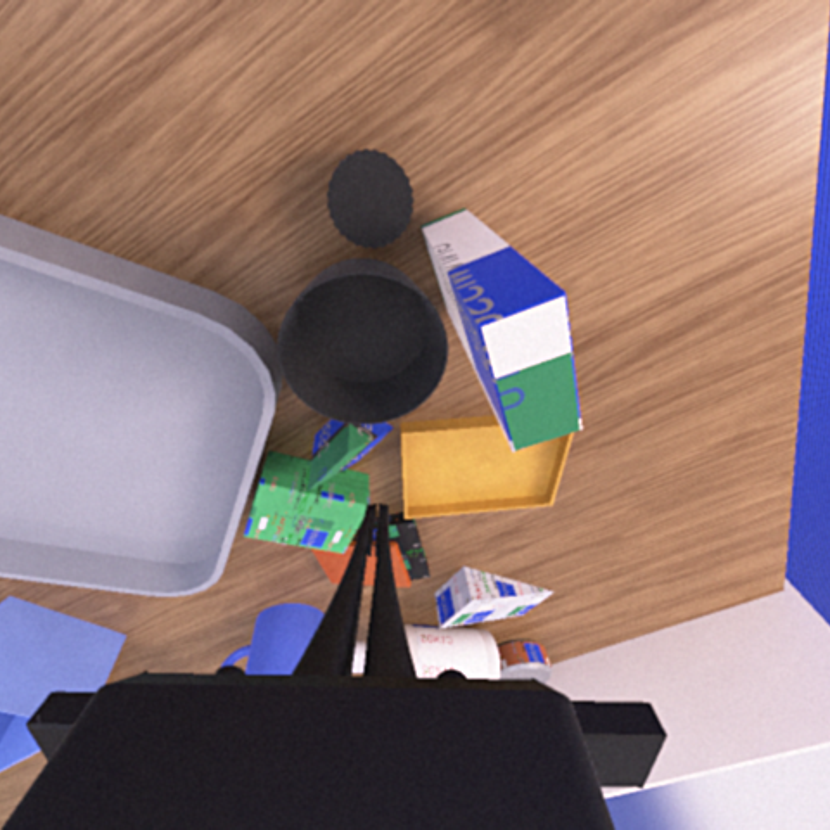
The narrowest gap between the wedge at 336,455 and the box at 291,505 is 1 cm.
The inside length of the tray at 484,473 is 12 cm.
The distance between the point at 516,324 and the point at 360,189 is 12 cm.
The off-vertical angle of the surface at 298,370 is 7°.
